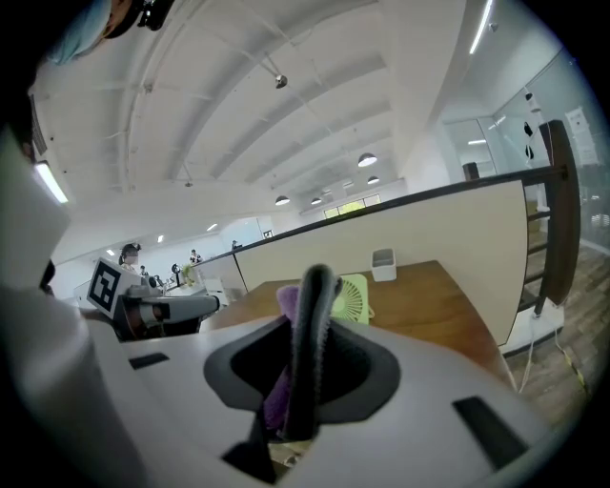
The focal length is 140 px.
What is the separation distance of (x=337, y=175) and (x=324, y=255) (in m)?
5.741

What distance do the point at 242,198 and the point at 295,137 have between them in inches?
111.42

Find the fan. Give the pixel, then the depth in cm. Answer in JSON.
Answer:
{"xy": [355, 297], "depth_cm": 29.1}

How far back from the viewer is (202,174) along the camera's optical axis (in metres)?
3.521

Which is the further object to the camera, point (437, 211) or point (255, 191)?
point (255, 191)

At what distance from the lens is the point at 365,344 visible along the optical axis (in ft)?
0.203

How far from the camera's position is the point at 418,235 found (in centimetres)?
49.5

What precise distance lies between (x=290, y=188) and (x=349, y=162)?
2.550 meters

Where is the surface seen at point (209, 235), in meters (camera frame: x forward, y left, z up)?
(4.963, 3.805, 0.341)

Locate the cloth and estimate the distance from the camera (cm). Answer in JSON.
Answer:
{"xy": [285, 303], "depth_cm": 10.0}

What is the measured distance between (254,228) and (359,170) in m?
4.788

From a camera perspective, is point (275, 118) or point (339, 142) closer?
point (275, 118)

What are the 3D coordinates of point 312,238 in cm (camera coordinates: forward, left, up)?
(73.4, -2.7, 3.0)

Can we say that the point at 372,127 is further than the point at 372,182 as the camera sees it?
No

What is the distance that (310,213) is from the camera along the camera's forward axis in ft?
19.792

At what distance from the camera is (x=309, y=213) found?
6.032 meters

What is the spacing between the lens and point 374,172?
4.975m

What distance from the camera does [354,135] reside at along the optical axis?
3.636 m

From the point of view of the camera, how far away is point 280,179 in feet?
17.046
